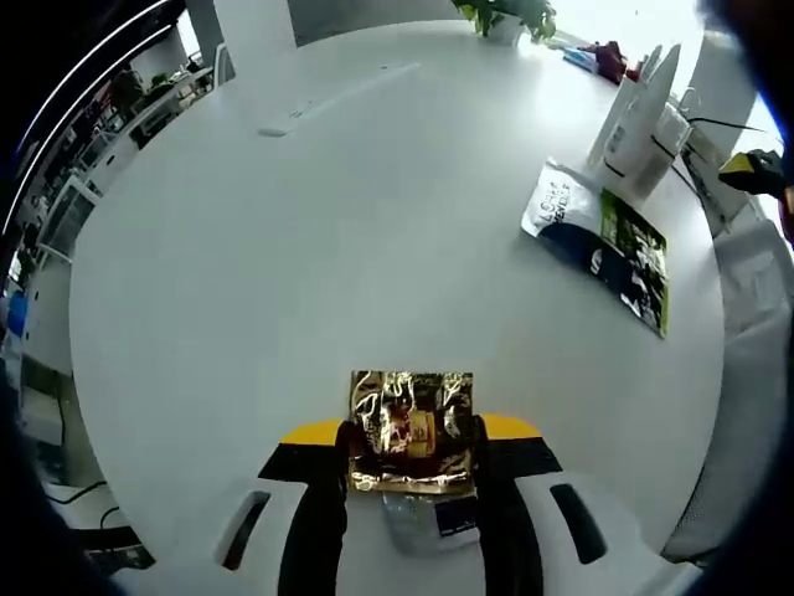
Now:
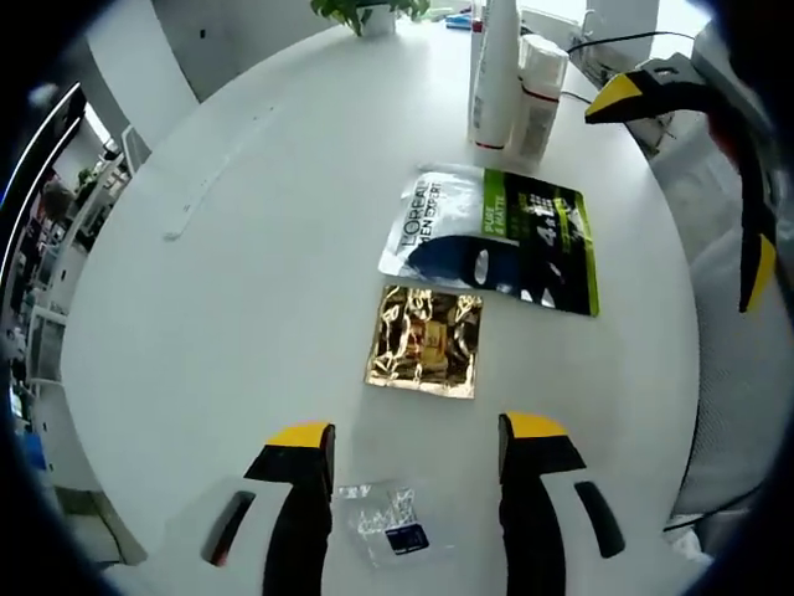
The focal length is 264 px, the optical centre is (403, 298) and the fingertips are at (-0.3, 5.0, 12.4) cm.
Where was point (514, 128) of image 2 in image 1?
[636, 165]
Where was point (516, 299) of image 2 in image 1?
[615, 297]
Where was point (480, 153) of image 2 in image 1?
[603, 173]
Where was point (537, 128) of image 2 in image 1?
[653, 173]
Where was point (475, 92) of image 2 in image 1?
[619, 123]
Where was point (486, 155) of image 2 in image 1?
[607, 177]
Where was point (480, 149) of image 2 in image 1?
[606, 170]
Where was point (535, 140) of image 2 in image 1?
[647, 182]
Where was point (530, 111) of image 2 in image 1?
[652, 156]
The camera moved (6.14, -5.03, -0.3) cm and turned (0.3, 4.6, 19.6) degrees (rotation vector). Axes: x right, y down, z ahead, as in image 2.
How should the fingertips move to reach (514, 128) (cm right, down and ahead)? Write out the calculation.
Match in image 1: (636, 165)
Lens distortion: too large to triangulate
Depth by eye ≈ 16.0 cm
Right of the camera ≈ 8.5 cm
Down from the camera ≈ -13.1 cm
From the fingertips = (right, down, depth) - fingertips = (8.5, -13.1, 16.0) - (-0.3, 5.0, 12.4) = (8.8, -18.1, 3.6) cm
Would the fingertips close on that exact spot? no
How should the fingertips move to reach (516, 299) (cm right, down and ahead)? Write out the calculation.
Match in image 1: (615, 297)
Lens distortion: too large to triangulate
Depth by eye ≈ 16.0 cm
Right of the camera ≈ 7.3 cm
Down from the camera ≈ 0.1 cm
From the fingertips = (right, down, depth) - fingertips = (7.3, 0.1, 16.0) - (-0.3, 5.0, 12.4) = (7.6, -4.9, 3.6) cm
Would the fingertips close on that exact spot? no
